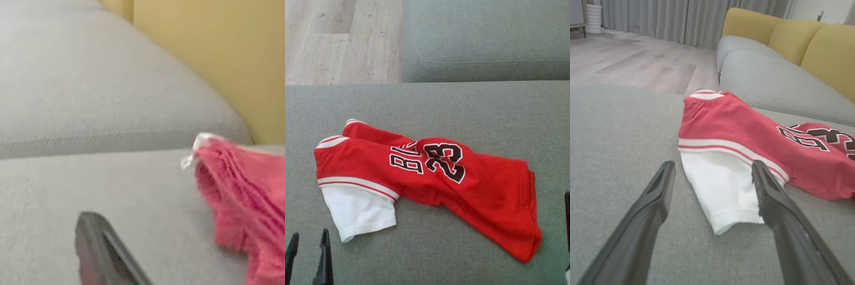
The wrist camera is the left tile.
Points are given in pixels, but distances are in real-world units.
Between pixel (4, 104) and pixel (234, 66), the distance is 36.0 cm.
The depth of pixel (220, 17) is 87.4 cm.
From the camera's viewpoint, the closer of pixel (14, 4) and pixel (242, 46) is pixel (242, 46).
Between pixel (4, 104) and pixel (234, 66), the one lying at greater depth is pixel (234, 66).
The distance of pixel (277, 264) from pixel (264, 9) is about 52.2 cm.
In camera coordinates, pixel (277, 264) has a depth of 26.5 cm.
